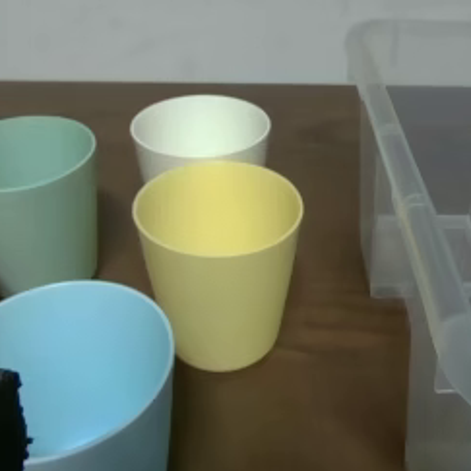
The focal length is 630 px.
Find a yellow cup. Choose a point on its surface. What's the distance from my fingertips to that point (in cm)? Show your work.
Where the fingertips would meet: pixel (306, 398), depth ≈ 9.5 cm
Yellow cup: pixel (216, 210), depth ≈ 32.8 cm
Forward = object depth - fingertip depth = 32.8 - 9.5 = 23.3 cm
Right of the fingertips ≈ -4.9 cm
Down from the fingertips ≈ -1.6 cm
Total distance = sqrt(forward^2 + right^2 + down^2) = sqrt(23.3^2 + (-4.9)^2 + (-1.6)^2) = 23.9 cm
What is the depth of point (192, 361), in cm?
30.4
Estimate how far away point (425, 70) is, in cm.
37.0
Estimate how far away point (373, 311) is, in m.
0.354
